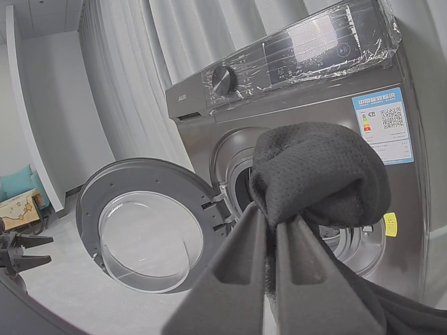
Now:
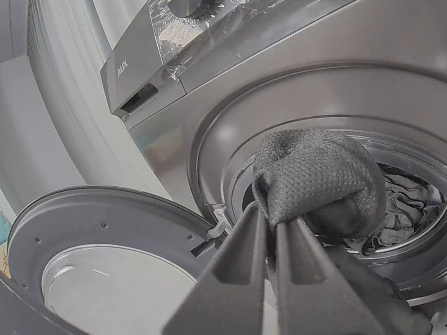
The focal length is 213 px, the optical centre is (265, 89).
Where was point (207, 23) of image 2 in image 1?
[229, 99]
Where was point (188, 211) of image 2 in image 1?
[205, 183]
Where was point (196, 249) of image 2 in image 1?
[204, 204]
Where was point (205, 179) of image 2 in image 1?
[218, 167]
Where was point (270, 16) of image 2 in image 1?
[254, 104]
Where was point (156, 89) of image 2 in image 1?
[200, 115]
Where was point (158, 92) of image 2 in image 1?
[201, 117]
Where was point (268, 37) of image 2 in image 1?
[253, 112]
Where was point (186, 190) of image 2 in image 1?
[206, 171]
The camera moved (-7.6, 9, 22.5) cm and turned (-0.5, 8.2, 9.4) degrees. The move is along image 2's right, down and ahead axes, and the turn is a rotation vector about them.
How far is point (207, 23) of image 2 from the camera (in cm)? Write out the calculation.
In image 1: (229, 99)
Lens distortion: small
Corrected for the turn = (229, 99) rotated by (0.5, -8.2, -9.4) degrees = (199, 106)
Disparity in y = 106 - 23 = 83 px
Pixels from centre = 106 - 89 = 17 px
Depth = (focal length · move down - pixels from centre · move ahead) / disparity = (213 · 9 - 17 · 22.5) / 83 = (1917 - 382.5) / 83 = 1534.5 / 83 = 18.5 cm
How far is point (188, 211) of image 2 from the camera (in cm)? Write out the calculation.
In image 1: (205, 183)
Lens distortion: too large to triangulate
Depth ≈ 30.4 cm
